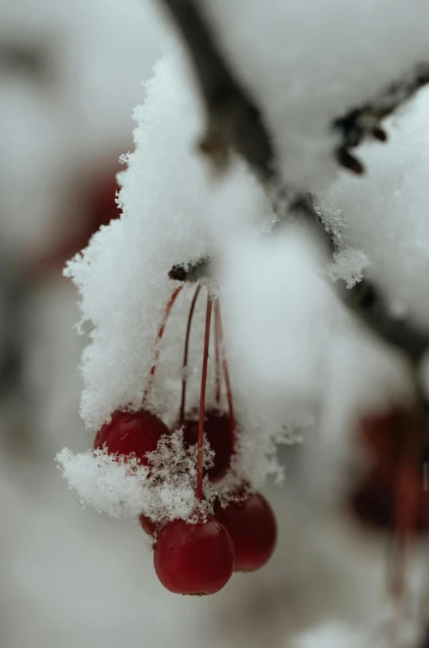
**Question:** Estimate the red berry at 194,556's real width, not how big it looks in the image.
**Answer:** Approximately 0.011 m

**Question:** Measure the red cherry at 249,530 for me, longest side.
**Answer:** Approximately 0.012 m

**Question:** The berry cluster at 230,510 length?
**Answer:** Approximately 0.043 m

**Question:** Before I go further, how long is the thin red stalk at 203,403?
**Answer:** Approximately 0.029 m

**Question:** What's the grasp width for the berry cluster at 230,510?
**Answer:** Approximately 0.022 m

